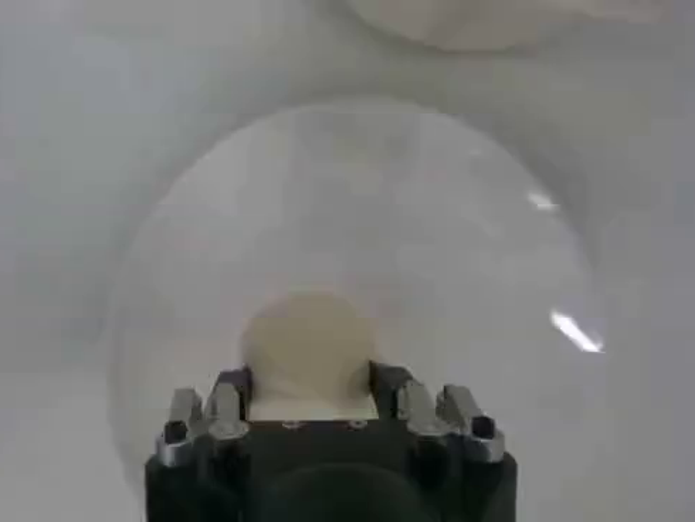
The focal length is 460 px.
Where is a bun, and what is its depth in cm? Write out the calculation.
Pixel: (307, 351)
Edge pixels: (241, 356), (375, 356)
Apparent span = 375 − 241 = 134 px
True span ≈ 6.0 cm
Distance = focal length × true span ÷ apparent span = 460 × 6.0 ÷ 134 = 20.6 cm
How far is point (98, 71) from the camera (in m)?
0.263
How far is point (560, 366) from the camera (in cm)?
29.7
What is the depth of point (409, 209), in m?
0.281
